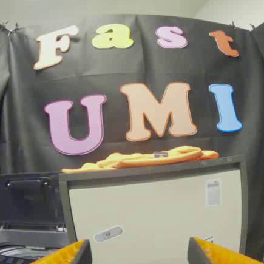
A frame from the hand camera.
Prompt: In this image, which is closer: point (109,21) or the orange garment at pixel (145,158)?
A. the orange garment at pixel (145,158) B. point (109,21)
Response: A

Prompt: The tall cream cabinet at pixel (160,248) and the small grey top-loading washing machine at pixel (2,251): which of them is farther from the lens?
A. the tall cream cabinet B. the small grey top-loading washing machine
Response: B

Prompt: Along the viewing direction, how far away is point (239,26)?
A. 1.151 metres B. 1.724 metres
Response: A

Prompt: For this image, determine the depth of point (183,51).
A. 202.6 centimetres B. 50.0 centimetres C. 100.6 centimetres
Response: C

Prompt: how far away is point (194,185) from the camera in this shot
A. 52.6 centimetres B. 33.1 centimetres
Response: B

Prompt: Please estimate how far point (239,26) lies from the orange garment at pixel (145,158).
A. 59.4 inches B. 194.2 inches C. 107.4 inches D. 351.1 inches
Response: A

